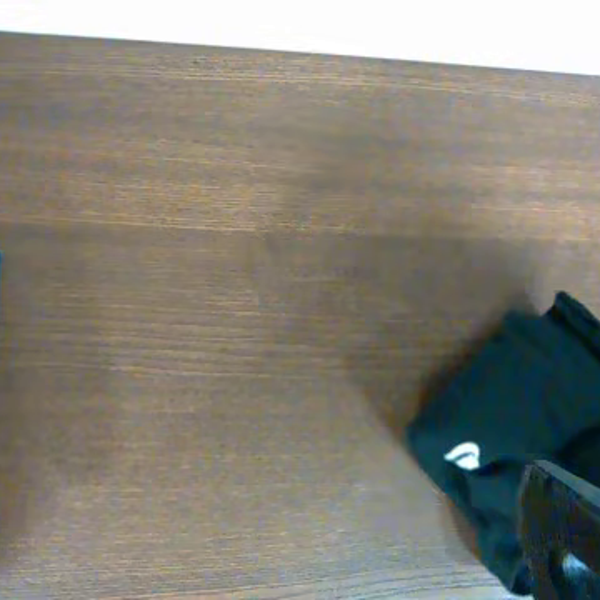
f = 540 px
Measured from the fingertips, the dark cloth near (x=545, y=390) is 307 mm away.
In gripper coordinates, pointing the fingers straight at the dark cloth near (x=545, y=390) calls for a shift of 182 mm to the right and 129 mm down.
